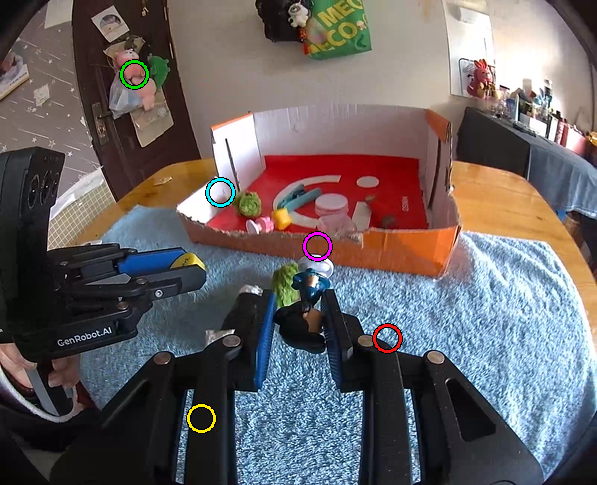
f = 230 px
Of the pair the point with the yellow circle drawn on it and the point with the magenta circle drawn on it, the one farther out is the point with the magenta circle drawn on it.
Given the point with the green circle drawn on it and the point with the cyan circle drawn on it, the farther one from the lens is the point with the green circle drawn on it.
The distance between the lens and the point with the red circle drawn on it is 14 cm.
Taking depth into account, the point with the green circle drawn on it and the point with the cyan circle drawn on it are 128 cm apart.
